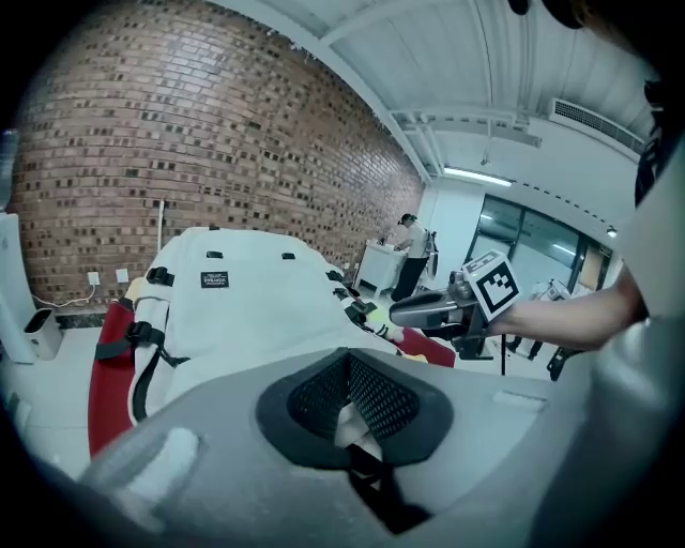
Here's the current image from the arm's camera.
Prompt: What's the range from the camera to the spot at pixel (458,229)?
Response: 305 cm

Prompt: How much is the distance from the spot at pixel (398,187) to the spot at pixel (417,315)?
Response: 288 cm

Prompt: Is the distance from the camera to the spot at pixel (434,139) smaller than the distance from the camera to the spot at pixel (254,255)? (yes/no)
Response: no

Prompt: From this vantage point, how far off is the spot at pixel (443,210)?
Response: 319 cm

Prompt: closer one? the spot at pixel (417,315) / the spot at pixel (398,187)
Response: the spot at pixel (417,315)

